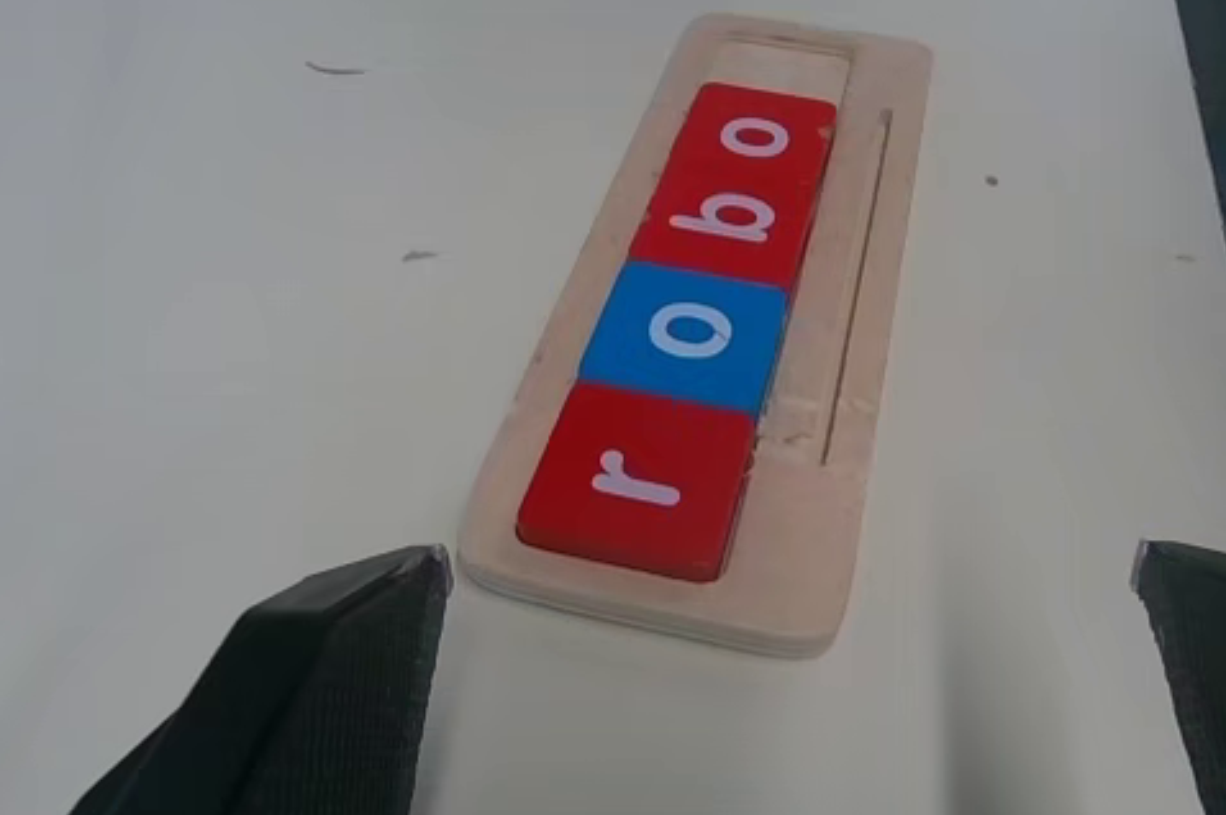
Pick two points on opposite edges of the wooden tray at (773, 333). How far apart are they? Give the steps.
Physical size ≈ 6.4 cm
Edge pixels: (566, 289), (887, 358)
Size in pixels = √((887 − 566)² + (358 − 289)²) = 328 px
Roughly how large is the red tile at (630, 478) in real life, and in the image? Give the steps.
Physical size ≈ 3.3 cm
Edge pixels: (541, 459), (737, 502)
Size in pixels = √((737 − 541)² + (502 − 459)²) = 201 px
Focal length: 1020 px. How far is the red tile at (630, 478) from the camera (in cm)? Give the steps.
Distance from the camera = focal length × physical size ÷ size in pixels = 1020 × 3.3 ÷ 201 = 16.7 cm
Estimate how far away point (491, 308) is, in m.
0.201
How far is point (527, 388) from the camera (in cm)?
18.4
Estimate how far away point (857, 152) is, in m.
0.232
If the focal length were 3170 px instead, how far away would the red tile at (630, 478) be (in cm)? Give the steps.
Distance from the camera = focal length × physical size ÷ size in pixels = 3170 × 3.3 ÷ 201 = 52.0 cm
